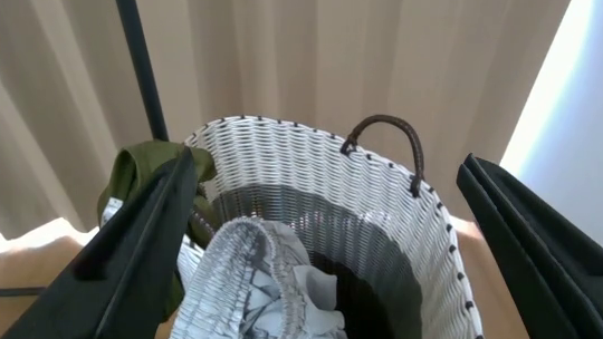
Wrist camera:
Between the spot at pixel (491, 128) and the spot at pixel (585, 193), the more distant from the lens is the spot at pixel (491, 128).
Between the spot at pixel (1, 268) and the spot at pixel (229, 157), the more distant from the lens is the spot at pixel (1, 268).
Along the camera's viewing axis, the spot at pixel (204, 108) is 79 centimetres out.
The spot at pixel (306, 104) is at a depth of 83 centimetres.
